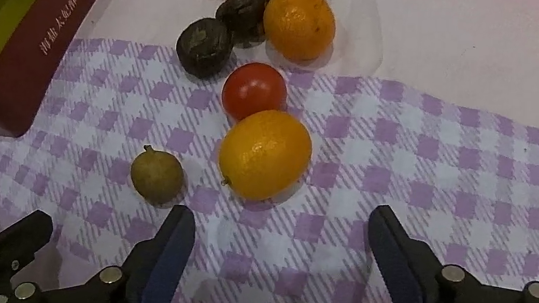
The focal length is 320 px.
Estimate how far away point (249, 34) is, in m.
0.185
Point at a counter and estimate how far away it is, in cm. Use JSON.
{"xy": [516, 34], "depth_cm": 19.3}
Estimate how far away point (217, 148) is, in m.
0.161
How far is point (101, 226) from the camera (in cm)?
14.2
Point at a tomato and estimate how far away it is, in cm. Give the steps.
Location: (254, 90)
Edge pixels: (221, 98), (285, 82)
Size in pixels = √((285 - 221)² + (98 - 82)²) = 66 px
Actual size ≈ 3.2 cm
Distance = focal length · actual size / size in pixels = 320 · 3.2 / 66 = 15.5 cm
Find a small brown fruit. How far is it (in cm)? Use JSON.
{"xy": [157, 174], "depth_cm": 13.3}
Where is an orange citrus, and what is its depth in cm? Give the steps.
Location: (265, 153)
Edge pixels: (225, 179), (306, 128)
Size in pixels = √((306 - 225)² + (179 - 128)²) = 96 px
Actual size ≈ 4.1 cm
Distance = focal length · actual size / size in pixels = 320 · 4.1 / 96 = 13.7 cm
